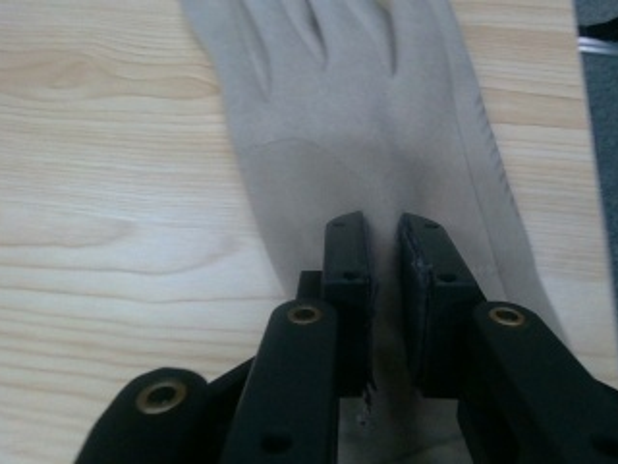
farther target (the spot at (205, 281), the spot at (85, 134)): spot at (85, 134)
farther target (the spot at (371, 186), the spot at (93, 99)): spot at (93, 99)
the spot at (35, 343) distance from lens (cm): 11.8
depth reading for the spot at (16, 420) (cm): 11.0
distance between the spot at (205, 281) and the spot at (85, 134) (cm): 7.3
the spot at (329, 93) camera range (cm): 12.8
